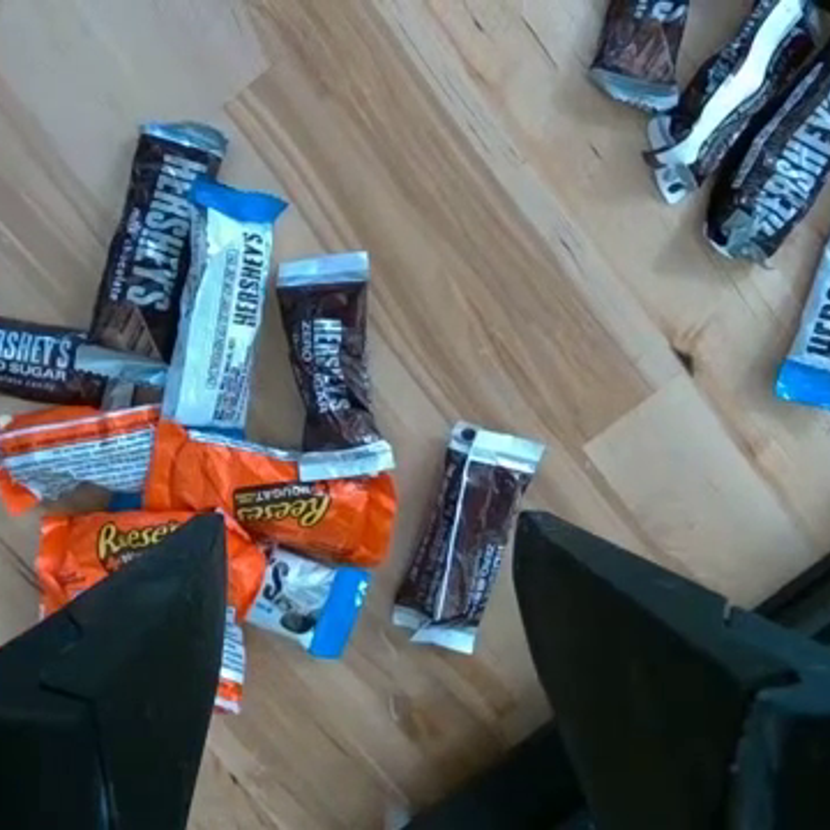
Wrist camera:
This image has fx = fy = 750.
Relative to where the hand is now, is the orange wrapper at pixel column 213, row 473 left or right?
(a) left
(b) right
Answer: (a) left
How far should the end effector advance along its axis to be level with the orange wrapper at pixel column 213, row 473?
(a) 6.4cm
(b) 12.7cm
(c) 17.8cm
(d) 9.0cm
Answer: (b) 12.7cm
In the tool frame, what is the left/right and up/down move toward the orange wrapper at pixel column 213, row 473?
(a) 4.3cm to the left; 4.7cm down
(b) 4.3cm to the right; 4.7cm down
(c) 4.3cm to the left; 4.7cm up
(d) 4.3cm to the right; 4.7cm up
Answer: (a) 4.3cm to the left; 4.7cm down
